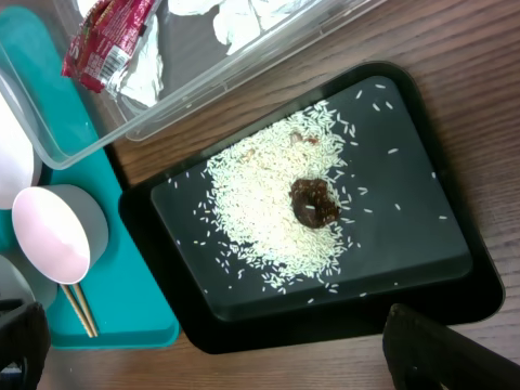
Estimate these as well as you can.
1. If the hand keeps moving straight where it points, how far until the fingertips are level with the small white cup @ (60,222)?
approx. 29.1 cm
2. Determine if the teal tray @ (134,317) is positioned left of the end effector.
yes
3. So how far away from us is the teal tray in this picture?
approx. 45.2 cm
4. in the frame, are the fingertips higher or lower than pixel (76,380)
higher
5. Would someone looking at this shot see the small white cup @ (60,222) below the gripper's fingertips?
no
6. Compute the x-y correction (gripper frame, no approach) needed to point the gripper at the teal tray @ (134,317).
10.4 cm left, 26.2 cm down
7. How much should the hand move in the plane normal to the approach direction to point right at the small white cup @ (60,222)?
18.5 cm left, 13.3 cm down
